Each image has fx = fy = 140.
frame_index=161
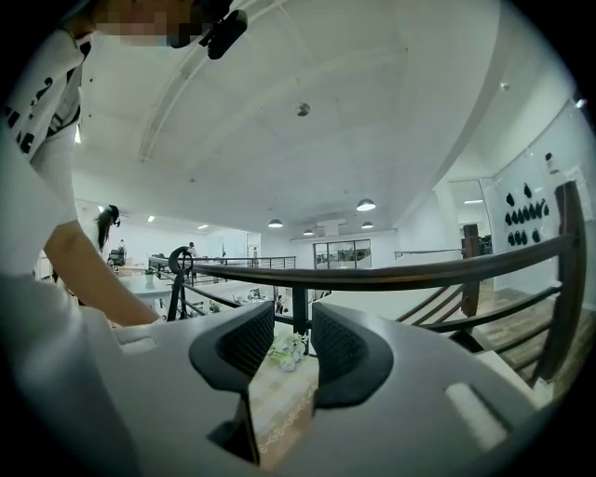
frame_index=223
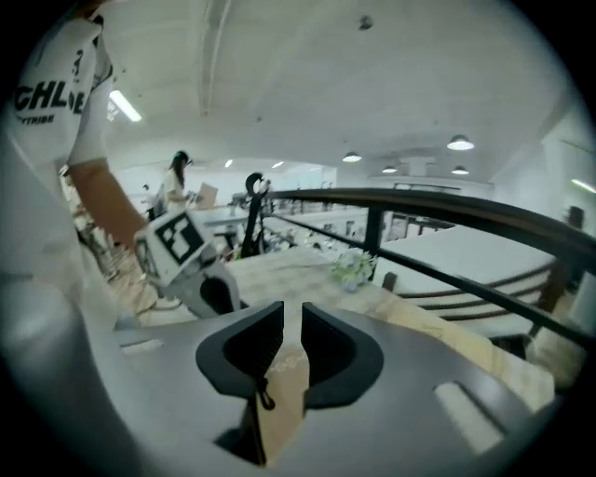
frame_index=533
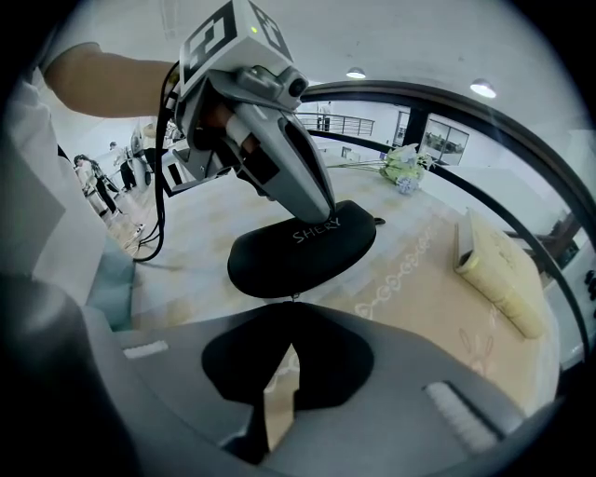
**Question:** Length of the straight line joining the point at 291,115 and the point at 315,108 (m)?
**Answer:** 5.82 metres

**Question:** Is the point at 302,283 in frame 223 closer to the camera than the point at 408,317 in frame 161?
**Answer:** yes

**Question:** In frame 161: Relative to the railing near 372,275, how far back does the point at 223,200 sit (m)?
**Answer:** 3.91 metres

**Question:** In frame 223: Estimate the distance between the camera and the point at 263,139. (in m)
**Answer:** 3.79 metres

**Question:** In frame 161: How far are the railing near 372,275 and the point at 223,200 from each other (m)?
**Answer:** 4.88 metres

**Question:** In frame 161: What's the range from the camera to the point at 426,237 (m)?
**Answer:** 2.60 metres

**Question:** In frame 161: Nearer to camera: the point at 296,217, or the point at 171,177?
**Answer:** the point at 171,177

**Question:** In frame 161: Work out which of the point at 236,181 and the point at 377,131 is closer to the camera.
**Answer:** the point at 377,131

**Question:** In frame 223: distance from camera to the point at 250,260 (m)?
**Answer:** 0.54 metres

